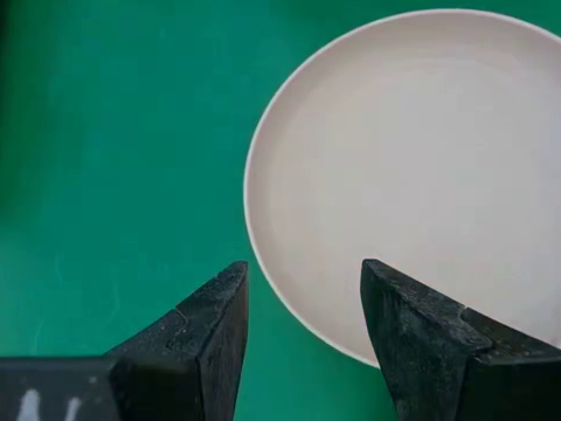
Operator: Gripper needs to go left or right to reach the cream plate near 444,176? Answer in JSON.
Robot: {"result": "right"}
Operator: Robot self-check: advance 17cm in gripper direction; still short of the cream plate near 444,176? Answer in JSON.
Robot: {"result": false}
